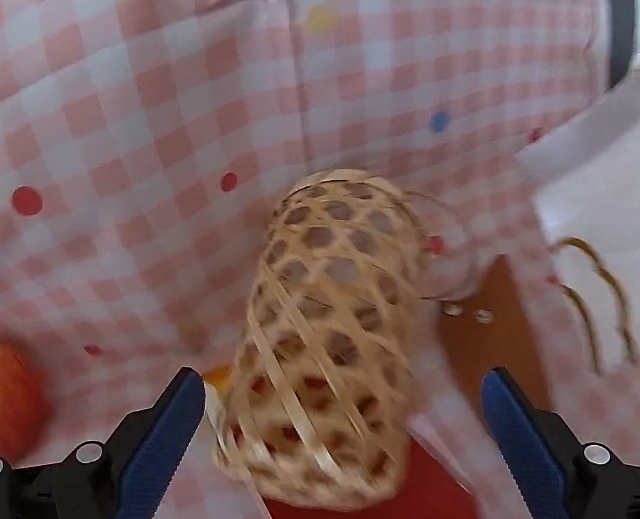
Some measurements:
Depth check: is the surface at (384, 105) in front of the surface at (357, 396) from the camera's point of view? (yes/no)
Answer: no
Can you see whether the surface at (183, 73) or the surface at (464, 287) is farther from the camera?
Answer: the surface at (464, 287)
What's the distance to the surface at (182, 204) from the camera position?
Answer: 169 mm
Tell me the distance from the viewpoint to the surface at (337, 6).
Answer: 147 mm
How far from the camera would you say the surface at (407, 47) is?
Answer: 174 mm
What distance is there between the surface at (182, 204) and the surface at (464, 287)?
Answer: 170 mm
